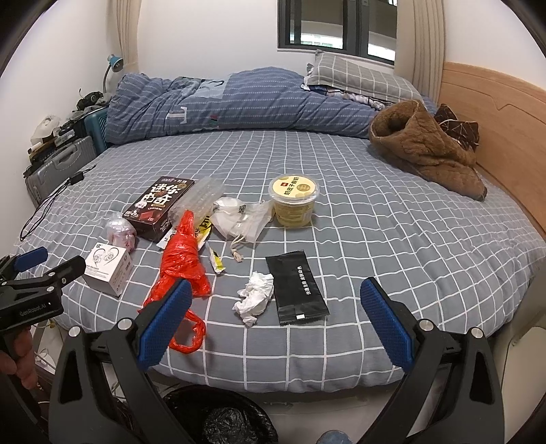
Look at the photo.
The camera's distance to the red plastic bag at (183,259) comes out to 247 mm.
The crumpled white tissue at (256,296) measures 34 mm across.
Ranking the black sachet at (295,286) and the crumpled white tissue at (256,296) by depth, the farther comes out as the black sachet.
